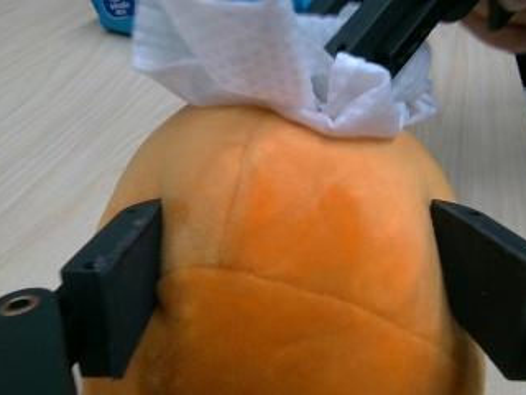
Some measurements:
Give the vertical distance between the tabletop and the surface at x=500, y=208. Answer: 0.000 m
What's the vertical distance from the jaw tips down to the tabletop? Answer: 0.063 m
